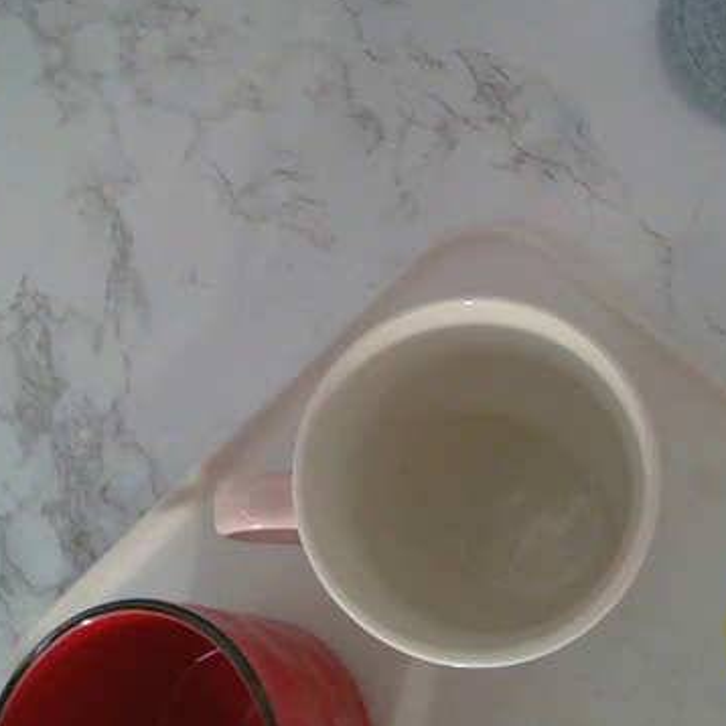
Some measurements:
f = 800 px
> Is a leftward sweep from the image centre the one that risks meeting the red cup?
Yes.
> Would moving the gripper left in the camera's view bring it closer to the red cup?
Yes.
